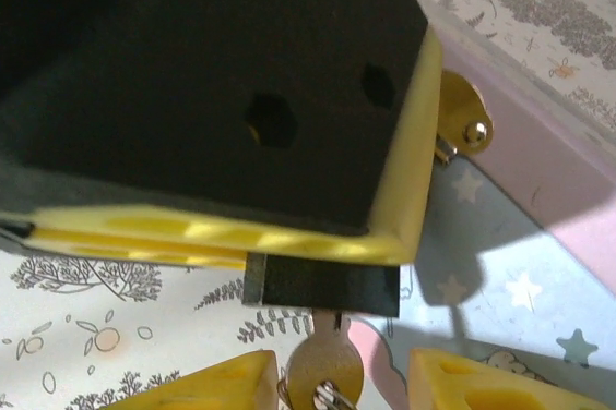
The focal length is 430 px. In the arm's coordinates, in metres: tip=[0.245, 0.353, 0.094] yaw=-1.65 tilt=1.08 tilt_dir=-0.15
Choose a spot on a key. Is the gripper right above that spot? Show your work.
Key: pixel (327, 361)
Where the gripper would land: (343, 371)
Offset right in the image ≈ -0.006 m
Offset up in the image ≈ -0.001 m
Image right, in the arm's axes = (cos(yaw), sin(yaw)) = (cos(-1.65), sin(-1.65)) = (-0.079, -0.997)
Image up, in the arm's axes = (-sin(yaw), cos(yaw)) = (0.997, -0.079)
Move = offset right × image right + offset up × image up = -0.006 × (-0.079, -0.997) + (-0.001) × (0.997, -0.079) = (-0.001, 0.006) m
New position = tip + move = (0.245, 0.353) + (-0.001, 0.006) = (0.244, 0.359) m
Length of the move = √((-0.001)² + 0.006²) = 0.006 m
Lined up (within 0.02 m)? 0.006 < 0.02, so yes
